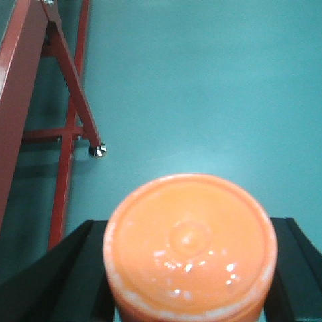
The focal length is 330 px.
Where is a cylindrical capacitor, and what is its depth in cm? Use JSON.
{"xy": [190, 245], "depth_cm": 10.4}
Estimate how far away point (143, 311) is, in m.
0.091
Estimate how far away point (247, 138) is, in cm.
143.3
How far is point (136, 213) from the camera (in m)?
0.113
